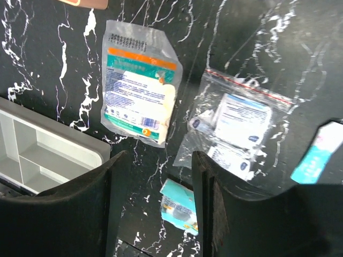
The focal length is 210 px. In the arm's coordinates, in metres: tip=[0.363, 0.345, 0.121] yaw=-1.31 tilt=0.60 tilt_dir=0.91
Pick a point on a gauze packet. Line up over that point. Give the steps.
Gauze packet: pixel (140, 83)
Spot straight below the gripper: (196, 111)
Gap right in the picture ≈ -0.064 m
Gap up in the picture ≈ 0.027 m
Picture right, in the arm's axes = (cos(yaw), sin(yaw)) = (cos(-1.31), sin(-1.31)) = (0.258, -0.966)
Picture up, in the arm's axes = (-sin(yaw), cos(yaw)) = (0.966, 0.258)
Move = gap right × picture right + gap up × picture up = -0.064 × (0.258, -0.966) + 0.027 × (0.966, 0.258) = (0.010, 0.069) m
Target = tip + move = (0.363, 0.345) + (0.010, 0.069) = (0.373, 0.414) m
Length of the move = √(0.010² + 0.069²) = 0.070 m
Lined up before moving (within 0.02 m)? 0.070 ≥ 0.02, so no
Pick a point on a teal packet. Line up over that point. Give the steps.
Teal packet: pixel (179, 206)
Spot straight below the gripper: (196, 111)
Gap right in the picture ≈ -0.012 m
Gap up in the picture ≈ -0.135 m
Picture right, in the arm's axes = (cos(yaw), sin(yaw)) = (cos(-1.31), sin(-1.31)) = (0.258, -0.966)
Picture up, in the arm's axes = (-sin(yaw), cos(yaw)) = (0.966, 0.258)
Move = gap right × picture right + gap up × picture up = -0.012 × (0.258, -0.966) + (-0.135) × (0.966, 0.258) = (-0.134, -0.023) m
Target = tip + move = (0.363, 0.345) + (-0.134, -0.023) = (0.229, 0.322) m
Length of the move = √((-0.134)² + (-0.023)²) = 0.136 m
Lined up before moving (within 0.02 m)? 0.136 ≥ 0.02, so no
